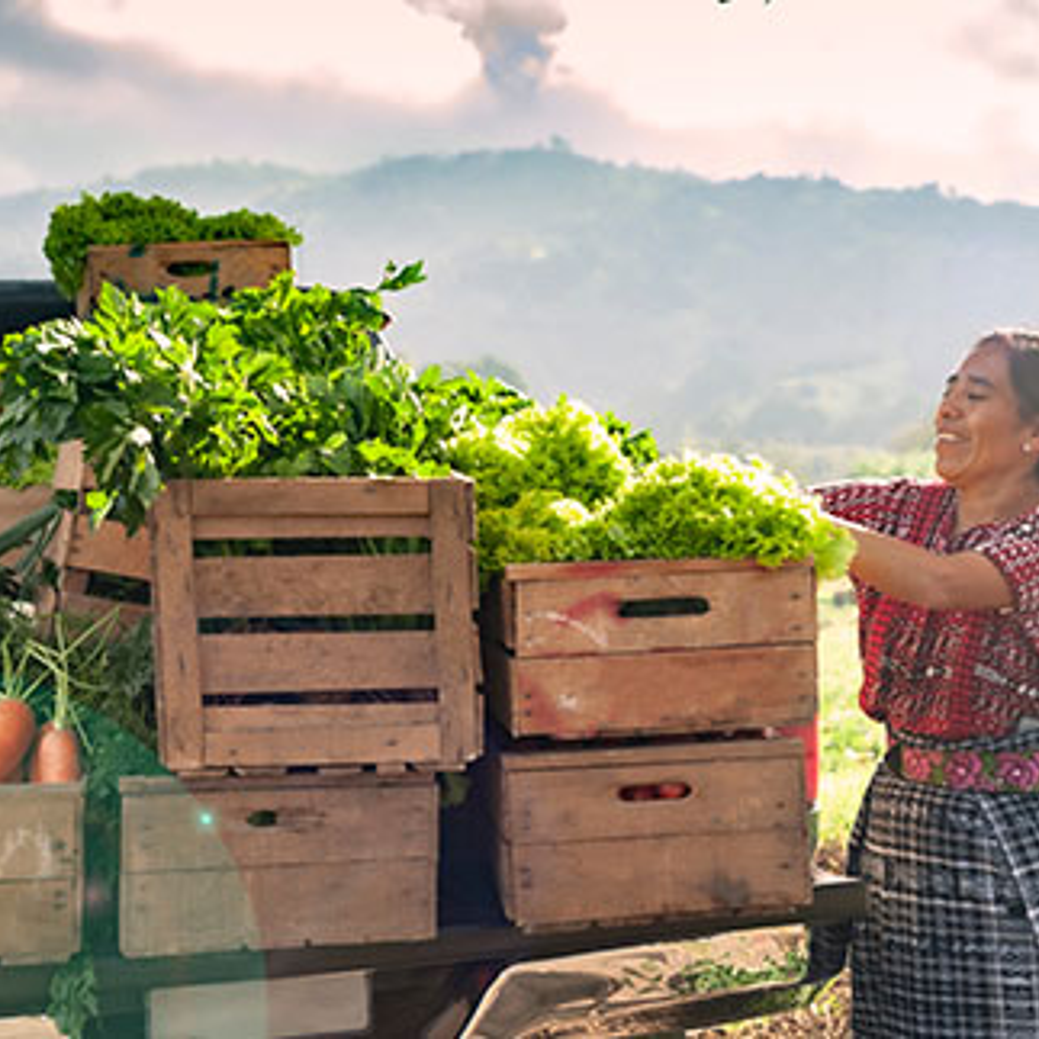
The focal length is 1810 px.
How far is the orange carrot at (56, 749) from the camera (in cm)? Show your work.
Endpoints: (51, 722), (51, 784)
True span ≈ 9.9 cm
Span in the image = 784 - 722 = 62 px
Depth = focal length * true span / span in the image = 1810 * 9.9 / 62 = 289.0 cm
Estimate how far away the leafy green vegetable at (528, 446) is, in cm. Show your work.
Endpoints: (449, 460), (627, 460)
True span ≈ 32.0 cm
Span in the image = 627 - 449 = 178 px
Depth = focal length * true span / span in the image = 1810 * 32.0 / 178 = 325.4 cm
